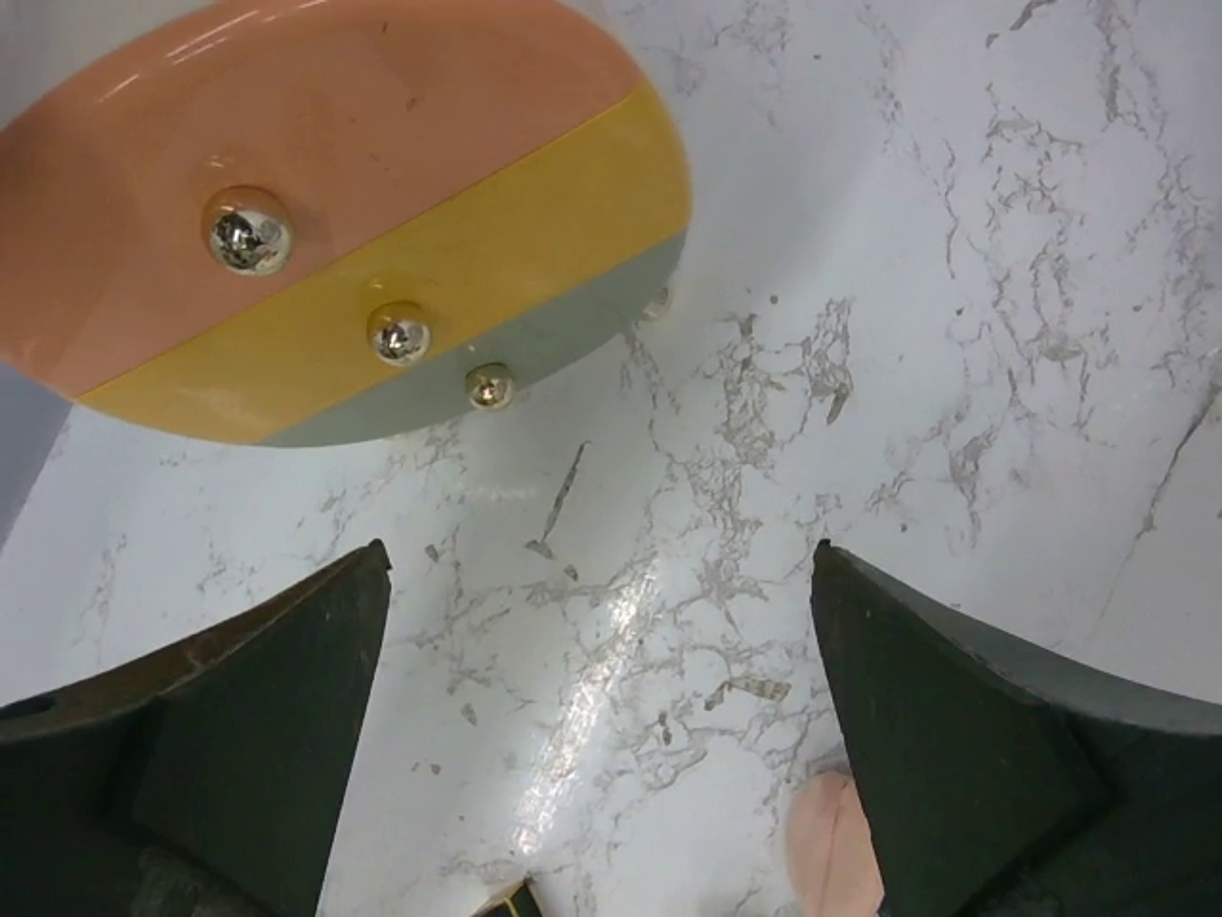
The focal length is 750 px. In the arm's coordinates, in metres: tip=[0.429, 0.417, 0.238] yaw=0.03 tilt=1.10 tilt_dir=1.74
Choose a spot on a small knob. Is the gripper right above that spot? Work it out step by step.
Small knob: at (249, 230)
Spot straight below the gripper: (730, 596)
Offset right in the image ≈ -0.093 m
Offset up in the image ≈ 0.088 m
Image right, in the arm's axes = (cos(yaw), sin(yaw)) = (cos(0.03), sin(0.03)) = (1.000, 0.030)
Image up, in the arm's axes = (-sin(yaw), cos(yaw)) = (-0.030, 1.000)
Move = offset right * image right + offset up * image up = -0.093 * (1.000, 0.030) + 0.088 * (-0.030, 1.000) = (-0.096, 0.085) m
New position = tip + move = (0.429, 0.417) + (-0.096, 0.085) = (0.333, 0.502) m
Length of the move = sqrt((-0.096)^2 + 0.085^2) = 0.128 m
Lined up (within 0.02 m)? 0.128 >= 0.02, so no
